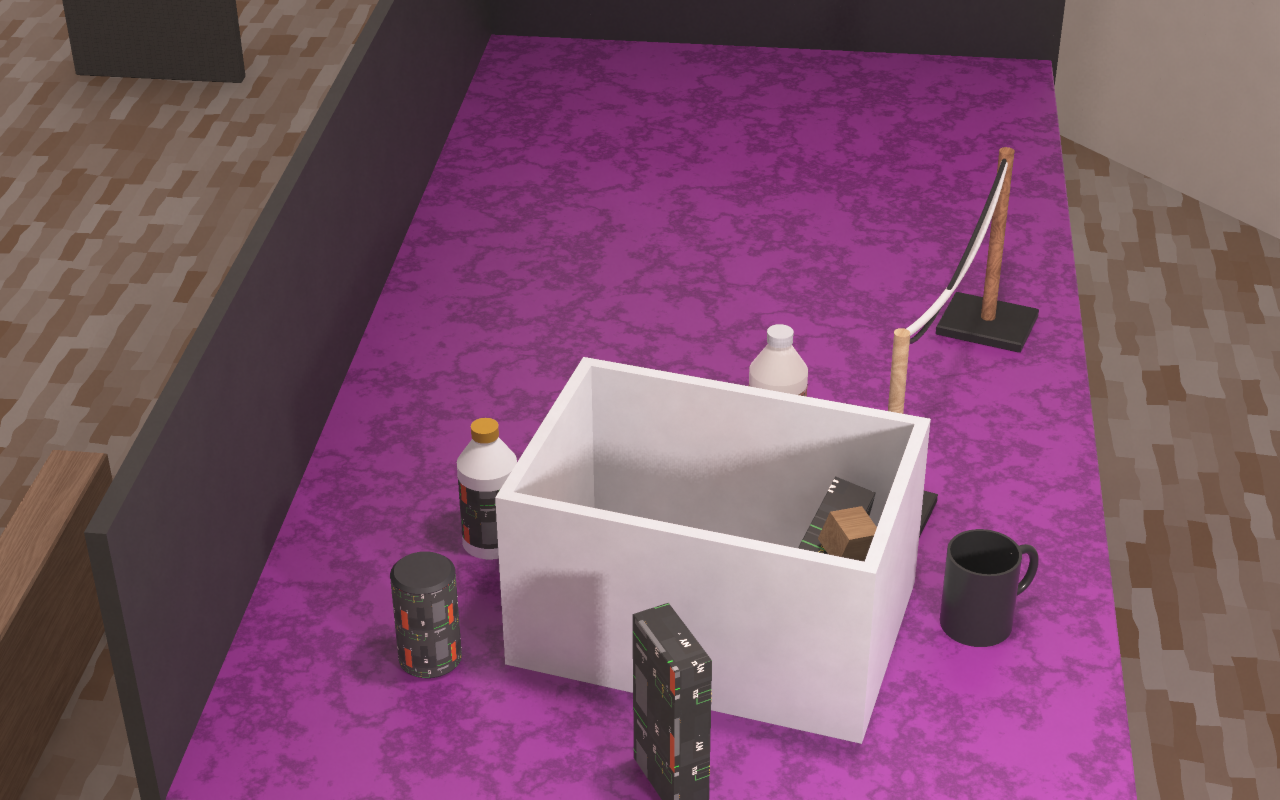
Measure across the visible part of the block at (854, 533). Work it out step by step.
Real size ≈ 4.9 cm
Endpoints: (825, 523), (871, 540)
Apparent size = √((871 - 825)² + (540 - 523)²) = 49 px
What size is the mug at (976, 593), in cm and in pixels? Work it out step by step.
Real size ≈ 12.3 cm
Endpoints: (957, 641), (1002, 534)
Apparent size = √((1002 - 957)² + (641 - 534)²) = 116 px
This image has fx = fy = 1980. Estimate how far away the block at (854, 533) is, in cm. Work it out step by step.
Depth = focal length × real size / apparent size = 1980 × 4.9 / 49 = 198.0 cm
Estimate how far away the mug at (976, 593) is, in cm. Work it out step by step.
Depth = focal length × real size / apparent size = 1980 × 12.3 / 116 = 209.9 cm
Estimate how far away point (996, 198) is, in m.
2.44
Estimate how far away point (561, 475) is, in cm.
209.8
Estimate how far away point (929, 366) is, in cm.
252.0
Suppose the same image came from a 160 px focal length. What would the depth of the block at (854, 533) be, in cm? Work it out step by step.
Depth = focal length × real size / apparent size = 160 × 4.9 / 49 = 16.0 cm
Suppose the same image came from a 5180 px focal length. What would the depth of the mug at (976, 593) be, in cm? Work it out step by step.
Depth = focal length × real size / apparent size = 5180 × 12.3 / 116 = 549.3 cm
